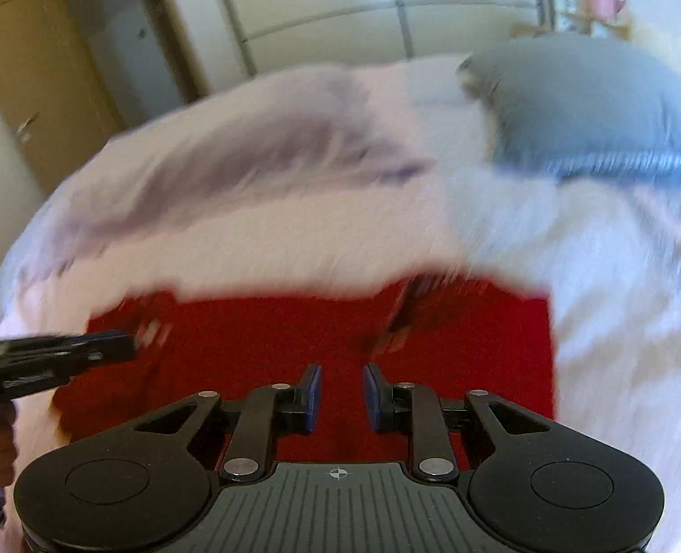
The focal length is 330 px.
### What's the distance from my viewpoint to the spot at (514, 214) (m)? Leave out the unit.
0.296

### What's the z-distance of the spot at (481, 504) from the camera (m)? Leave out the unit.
0.043

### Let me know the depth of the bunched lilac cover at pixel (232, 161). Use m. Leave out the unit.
0.439

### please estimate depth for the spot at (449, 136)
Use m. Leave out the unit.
0.426

